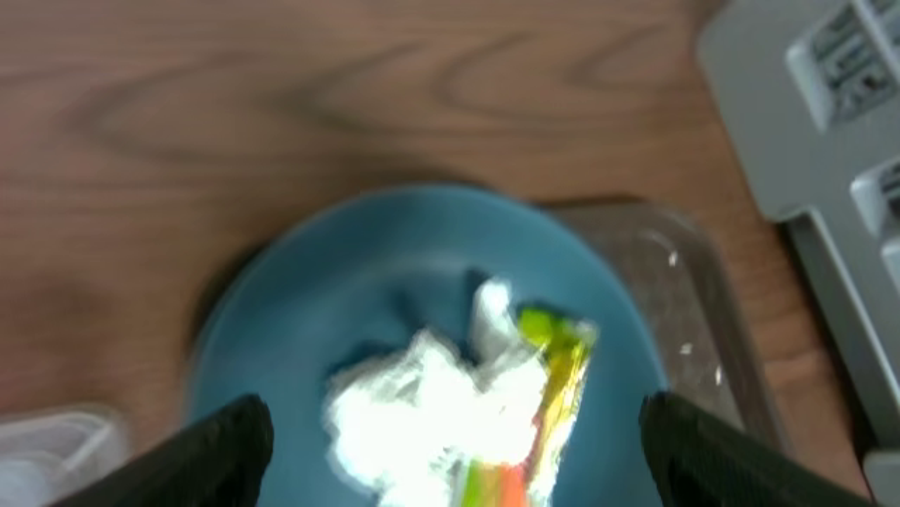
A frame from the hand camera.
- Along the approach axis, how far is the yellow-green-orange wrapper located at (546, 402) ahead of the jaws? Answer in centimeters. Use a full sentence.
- The approach depth from the fingertips to the yellow-green-orange wrapper located at (546, 402) is about 9 centimeters.
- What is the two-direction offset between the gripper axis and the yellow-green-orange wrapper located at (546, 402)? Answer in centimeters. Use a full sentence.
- The sideways and vertical offset from the gripper's axis to the yellow-green-orange wrapper located at (546, 402) is 4 centimeters to the right and 9 centimeters down.
